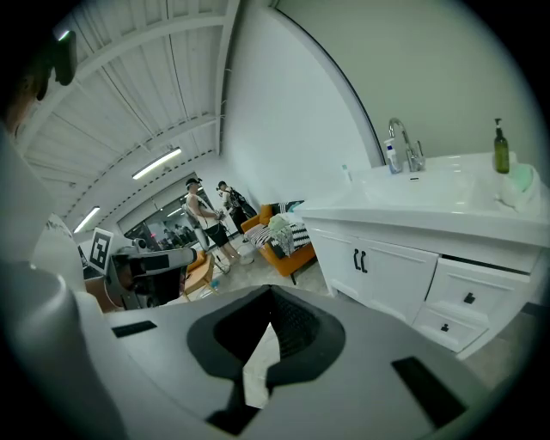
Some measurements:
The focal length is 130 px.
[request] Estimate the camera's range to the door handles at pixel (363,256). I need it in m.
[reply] In this image, the depth of the door handles at pixel (363,256) is roughly 0.46m.
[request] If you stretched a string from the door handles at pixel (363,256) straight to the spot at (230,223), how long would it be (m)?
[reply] The spot at (230,223) lies at a distance from the door handles at pixel (363,256) of about 3.95m.
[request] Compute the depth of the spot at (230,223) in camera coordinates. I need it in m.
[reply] The z-distance from the camera to the spot at (230,223) is 4.02m.
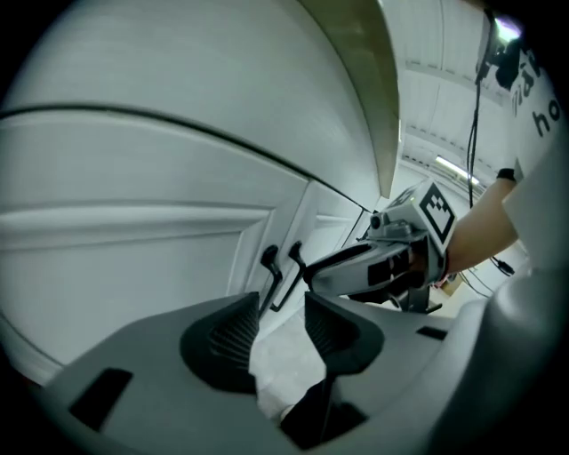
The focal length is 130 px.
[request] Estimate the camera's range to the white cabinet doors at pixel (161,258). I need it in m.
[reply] In this image, the depth of the white cabinet doors at pixel (161,258) is roughly 0.06m.
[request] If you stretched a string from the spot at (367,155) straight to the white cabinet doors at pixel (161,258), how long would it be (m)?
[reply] The white cabinet doors at pixel (161,258) lies at a distance from the spot at (367,155) of about 0.27m.
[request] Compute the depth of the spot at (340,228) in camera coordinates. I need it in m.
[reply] The z-distance from the camera to the spot at (340,228) is 0.28m.
